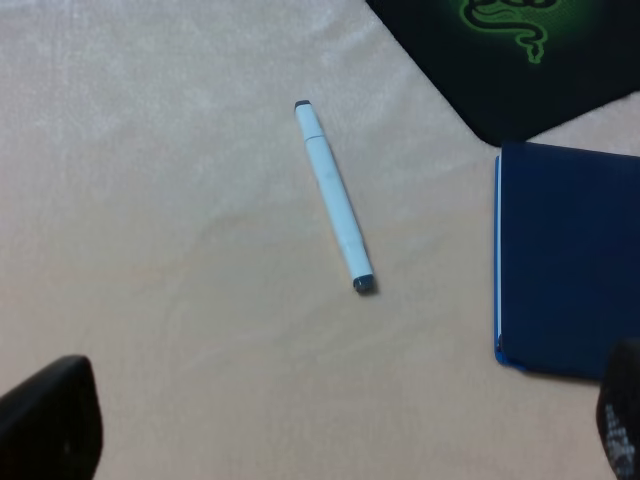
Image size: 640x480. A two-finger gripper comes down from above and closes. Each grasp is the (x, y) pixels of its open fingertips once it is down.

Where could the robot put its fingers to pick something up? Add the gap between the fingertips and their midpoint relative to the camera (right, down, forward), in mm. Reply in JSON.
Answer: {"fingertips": [[303, 195], [356, 183]], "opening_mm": 38, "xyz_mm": [8, -32, 416]}

